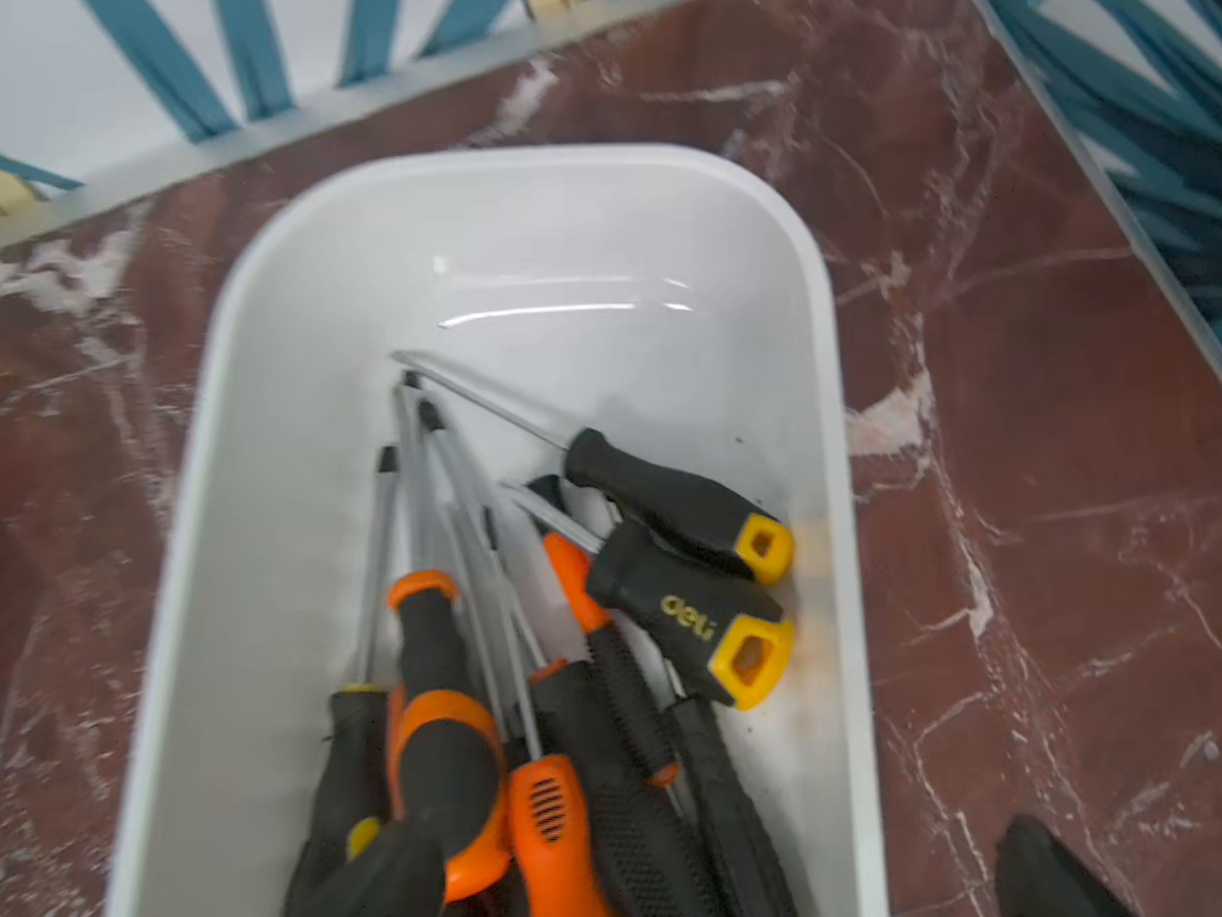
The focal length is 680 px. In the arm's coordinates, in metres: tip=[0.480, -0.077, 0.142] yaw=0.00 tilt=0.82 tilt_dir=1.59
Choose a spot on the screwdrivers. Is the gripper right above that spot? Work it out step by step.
Screwdrivers: at (576, 811)
Going straight down, the gripper lands at: (722, 795)
Offset right in the picture ≈ -0.038 m
Offset up in the picture ≈ -0.003 m
Picture right, in the arm's axes = (cos(yaw), sin(yaw)) = (cos(0.00), sin(0.00)) = (1.000, 0.000)
Picture up, in the arm's axes = (-sin(yaw), cos(yaw)) = (0.000, 1.000)
Move = offset right × picture right + offset up × picture up = -0.038 × (1.000, 0.000) + (-0.003) × (0.000, 1.000) = (-0.038, -0.003) m
Goal = tip + move = (0.480, -0.077) + (-0.038, -0.003) = (0.442, -0.080) m
Distance to move = √((-0.038)² + (-0.003)²) = 0.038 m
Lined up (within 0.02 m)? 0.038 ≥ 0.02, so no
